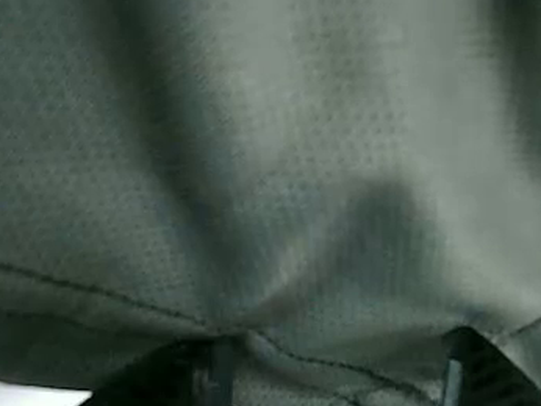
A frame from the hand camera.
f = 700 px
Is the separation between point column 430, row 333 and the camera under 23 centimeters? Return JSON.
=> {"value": true}
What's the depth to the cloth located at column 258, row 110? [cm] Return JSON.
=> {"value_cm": 9.5}
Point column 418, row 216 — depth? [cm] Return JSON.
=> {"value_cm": 11.1}
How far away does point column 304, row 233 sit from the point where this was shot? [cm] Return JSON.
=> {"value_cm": 10.9}
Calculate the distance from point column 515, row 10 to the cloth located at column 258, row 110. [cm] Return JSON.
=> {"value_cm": 3.9}
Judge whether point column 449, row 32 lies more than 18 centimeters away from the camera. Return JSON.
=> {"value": false}
